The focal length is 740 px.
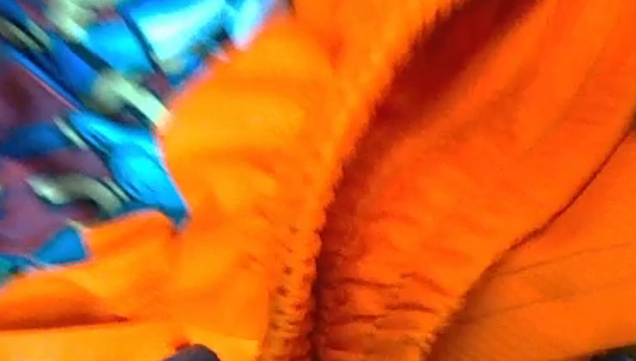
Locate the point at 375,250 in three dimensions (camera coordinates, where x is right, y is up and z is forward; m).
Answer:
(0.012, -0.014, 0.150)

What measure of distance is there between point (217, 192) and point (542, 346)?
9.3cm

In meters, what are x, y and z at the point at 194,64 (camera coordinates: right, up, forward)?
(-0.032, 0.031, 0.212)

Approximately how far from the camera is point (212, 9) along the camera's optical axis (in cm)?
20.8

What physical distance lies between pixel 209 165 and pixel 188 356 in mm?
76

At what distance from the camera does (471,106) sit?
0.154 metres

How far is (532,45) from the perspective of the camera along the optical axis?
0.503 ft

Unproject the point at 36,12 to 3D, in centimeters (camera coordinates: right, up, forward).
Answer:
(-7.7, 4.6, 22.5)

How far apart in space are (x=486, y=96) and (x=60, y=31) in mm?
135

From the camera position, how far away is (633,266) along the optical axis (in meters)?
0.150

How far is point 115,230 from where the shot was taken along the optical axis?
0.791 feet

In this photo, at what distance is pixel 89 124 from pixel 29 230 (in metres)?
0.037

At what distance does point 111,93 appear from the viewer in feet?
0.792

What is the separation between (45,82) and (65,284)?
0.202 ft

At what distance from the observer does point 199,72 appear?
0.693 ft

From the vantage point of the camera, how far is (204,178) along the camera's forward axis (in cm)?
20.1

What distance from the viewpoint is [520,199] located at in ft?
0.493
